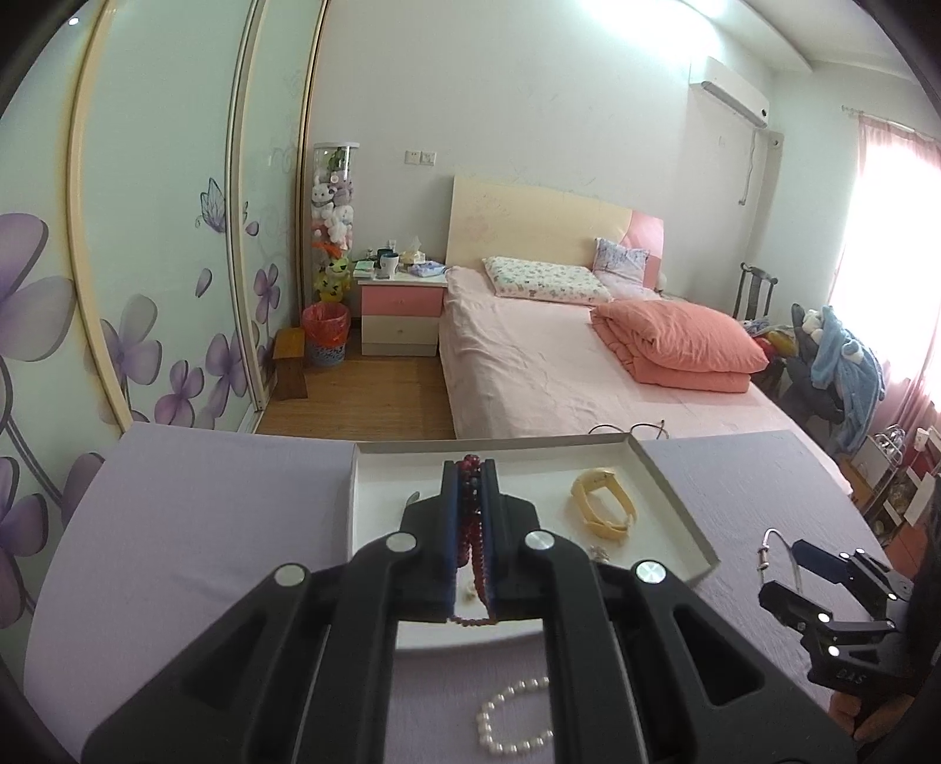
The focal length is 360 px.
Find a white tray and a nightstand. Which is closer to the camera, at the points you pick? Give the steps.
White tray: pixel (537, 471), depth ~ 38.7 cm
Nightstand: pixel (400, 306), depth ~ 186.7 cm
Depths: 38.7 < 186.7
Answer: white tray
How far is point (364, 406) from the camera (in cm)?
161.6
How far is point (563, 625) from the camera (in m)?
0.050
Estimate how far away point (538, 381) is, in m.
1.150
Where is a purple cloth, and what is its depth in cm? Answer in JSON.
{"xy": [184, 518], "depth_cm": 25.4}
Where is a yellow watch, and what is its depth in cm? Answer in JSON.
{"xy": [589, 481], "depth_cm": 34.7}
